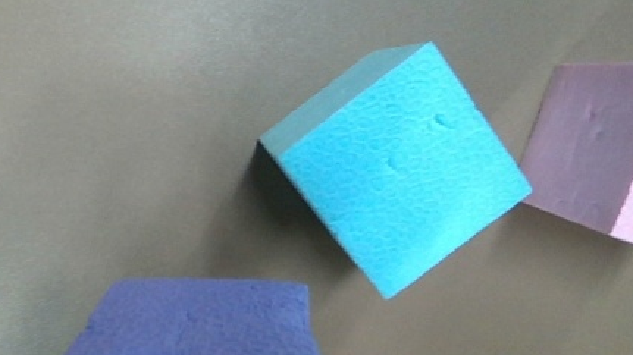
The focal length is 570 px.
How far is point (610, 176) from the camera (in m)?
0.199
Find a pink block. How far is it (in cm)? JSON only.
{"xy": [629, 153], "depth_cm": 19.4}
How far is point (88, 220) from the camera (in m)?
0.234
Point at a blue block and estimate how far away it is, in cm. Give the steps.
Location: (395, 169)
Edges: (322, 220), (474, 105)
Size in pixels = √((474 - 322)² + (220 - 105)²) = 191 px
True size ≈ 5.9 cm
Depth = focal length × true size / size in pixels = 570 × 5.9 / 191 = 17.6 cm
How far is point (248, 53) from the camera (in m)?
0.226
